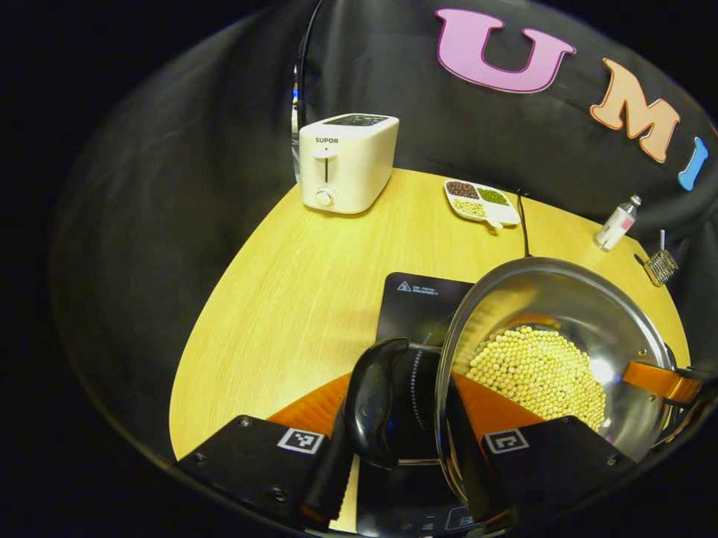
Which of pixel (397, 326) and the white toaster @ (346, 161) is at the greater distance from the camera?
Of pixel (397, 326) and the white toaster @ (346, 161), the one farther from the camera is the white toaster @ (346, 161).
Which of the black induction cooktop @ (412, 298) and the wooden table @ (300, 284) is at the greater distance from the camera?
Of the black induction cooktop @ (412, 298) and the wooden table @ (300, 284), the one farther from the camera is the wooden table.
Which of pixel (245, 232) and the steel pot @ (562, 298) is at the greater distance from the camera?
Of pixel (245, 232) and the steel pot @ (562, 298), the one farther from the camera is pixel (245, 232).
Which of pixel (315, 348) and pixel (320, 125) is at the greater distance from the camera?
Of pixel (315, 348) and pixel (320, 125), the one farther from the camera is pixel (320, 125).
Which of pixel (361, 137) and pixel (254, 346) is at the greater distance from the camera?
Of pixel (361, 137) and pixel (254, 346), the one farther from the camera is pixel (361, 137).
